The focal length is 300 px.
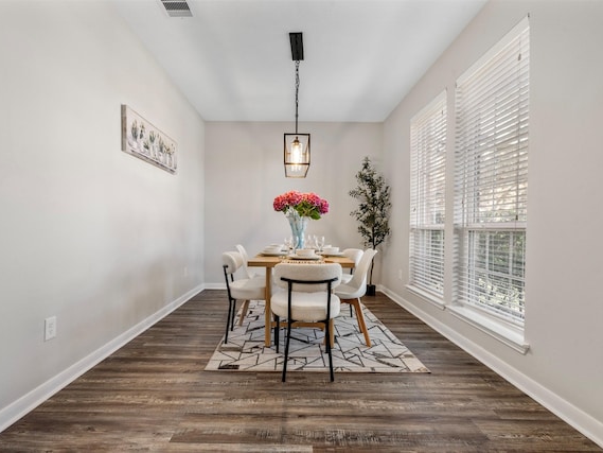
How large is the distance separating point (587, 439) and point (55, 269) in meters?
3.11

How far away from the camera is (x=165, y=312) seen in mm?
3514

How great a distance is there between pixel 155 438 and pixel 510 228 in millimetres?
2600

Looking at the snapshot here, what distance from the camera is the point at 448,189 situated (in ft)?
9.89

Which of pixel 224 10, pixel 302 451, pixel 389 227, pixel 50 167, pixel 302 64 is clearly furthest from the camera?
pixel 389 227

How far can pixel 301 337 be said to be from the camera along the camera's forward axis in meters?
2.88

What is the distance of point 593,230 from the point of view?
159 centimetres

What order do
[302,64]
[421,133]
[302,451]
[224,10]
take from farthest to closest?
[421,133] → [302,64] → [224,10] → [302,451]

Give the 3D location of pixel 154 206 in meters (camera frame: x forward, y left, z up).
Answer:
(3.26, 1.63, 0.22)

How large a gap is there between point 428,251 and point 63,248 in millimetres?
3534

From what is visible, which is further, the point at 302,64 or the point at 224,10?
the point at 302,64

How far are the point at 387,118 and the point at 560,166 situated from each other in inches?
138

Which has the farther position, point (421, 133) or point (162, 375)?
point (421, 133)

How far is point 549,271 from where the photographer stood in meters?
1.85

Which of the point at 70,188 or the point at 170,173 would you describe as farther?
the point at 170,173

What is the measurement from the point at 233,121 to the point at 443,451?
4.96 metres

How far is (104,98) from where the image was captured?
7.64 feet

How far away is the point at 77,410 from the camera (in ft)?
5.52

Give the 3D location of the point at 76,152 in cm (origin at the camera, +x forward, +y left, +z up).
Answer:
(202, 156, 51)

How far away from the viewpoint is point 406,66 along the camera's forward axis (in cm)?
338

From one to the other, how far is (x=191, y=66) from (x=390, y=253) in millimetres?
3735

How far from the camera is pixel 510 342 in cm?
211

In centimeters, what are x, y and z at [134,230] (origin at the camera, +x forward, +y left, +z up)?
(281, 160, -4)
